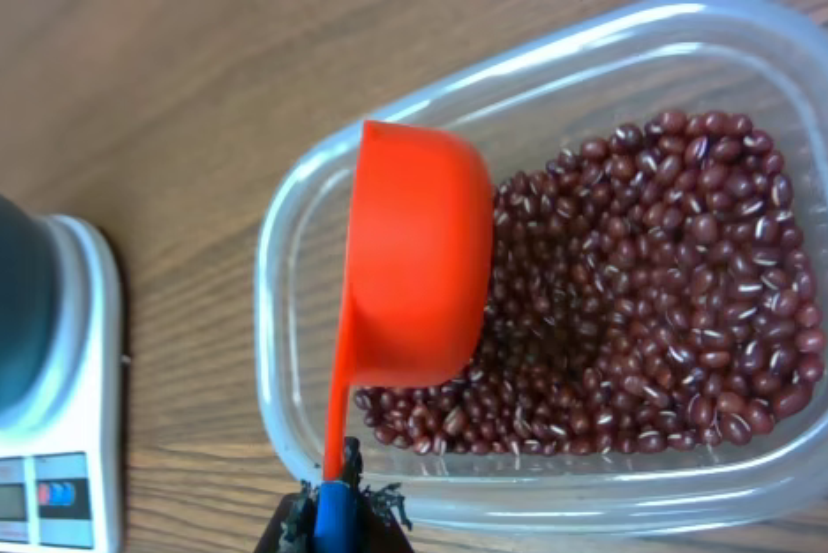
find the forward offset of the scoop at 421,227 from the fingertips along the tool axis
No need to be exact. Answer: Approximately 3 cm.
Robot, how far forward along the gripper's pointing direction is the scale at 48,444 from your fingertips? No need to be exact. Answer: I'd say 22 cm.
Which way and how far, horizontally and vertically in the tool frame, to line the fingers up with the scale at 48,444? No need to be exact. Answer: Move the gripper 19 cm to the left and 15 cm down.
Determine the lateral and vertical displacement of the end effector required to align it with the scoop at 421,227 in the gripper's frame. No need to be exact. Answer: The in-plane displacement from the gripper axis to the scoop at 421,227 amounts to 1 cm to the right and 4 cm up.
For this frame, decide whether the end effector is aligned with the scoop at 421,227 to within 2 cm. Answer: No.
